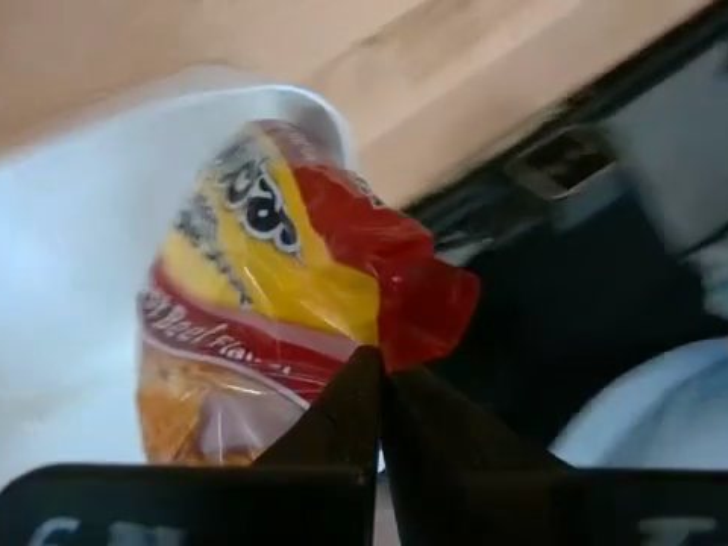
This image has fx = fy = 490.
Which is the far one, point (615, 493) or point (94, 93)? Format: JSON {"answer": "point (94, 93)"}
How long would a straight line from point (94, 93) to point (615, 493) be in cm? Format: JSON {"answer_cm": 23.0}
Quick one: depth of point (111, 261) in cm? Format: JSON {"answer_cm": 24.2}
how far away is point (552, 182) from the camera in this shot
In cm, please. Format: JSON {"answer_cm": 28.3}
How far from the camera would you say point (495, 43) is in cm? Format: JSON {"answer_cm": 27.8}
